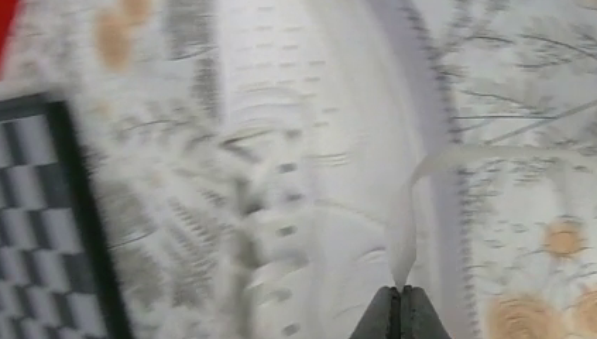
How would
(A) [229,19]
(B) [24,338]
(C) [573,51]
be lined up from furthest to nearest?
1. (B) [24,338]
2. (A) [229,19]
3. (C) [573,51]

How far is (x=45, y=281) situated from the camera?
55.8cm

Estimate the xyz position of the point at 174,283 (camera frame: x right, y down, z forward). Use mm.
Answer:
(-89, 84, 465)

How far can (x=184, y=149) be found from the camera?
0.42m

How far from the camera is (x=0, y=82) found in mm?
563

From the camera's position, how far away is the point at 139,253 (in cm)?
48.6

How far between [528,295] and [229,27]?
180 mm

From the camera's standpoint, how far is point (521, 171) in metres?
0.26

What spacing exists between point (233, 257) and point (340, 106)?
7.5 centimetres

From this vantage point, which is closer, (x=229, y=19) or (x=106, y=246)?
(x=229, y=19)

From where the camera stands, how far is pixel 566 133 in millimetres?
240

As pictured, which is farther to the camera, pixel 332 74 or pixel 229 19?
pixel 229 19

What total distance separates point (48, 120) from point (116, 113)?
0.193 feet

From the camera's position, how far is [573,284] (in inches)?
9.87

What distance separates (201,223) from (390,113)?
20.7cm

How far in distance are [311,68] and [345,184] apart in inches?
1.94

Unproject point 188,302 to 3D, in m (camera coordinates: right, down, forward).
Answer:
(-0.078, 0.098, 0.458)

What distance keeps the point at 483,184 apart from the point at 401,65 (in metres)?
0.07

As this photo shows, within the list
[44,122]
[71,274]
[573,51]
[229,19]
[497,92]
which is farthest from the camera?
[71,274]

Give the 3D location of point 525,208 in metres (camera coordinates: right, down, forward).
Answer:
(0.101, 0.017, 0.259)

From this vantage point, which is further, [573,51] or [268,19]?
[268,19]

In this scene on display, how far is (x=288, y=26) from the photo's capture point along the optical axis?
262 mm

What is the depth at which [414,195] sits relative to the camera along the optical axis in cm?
26.2
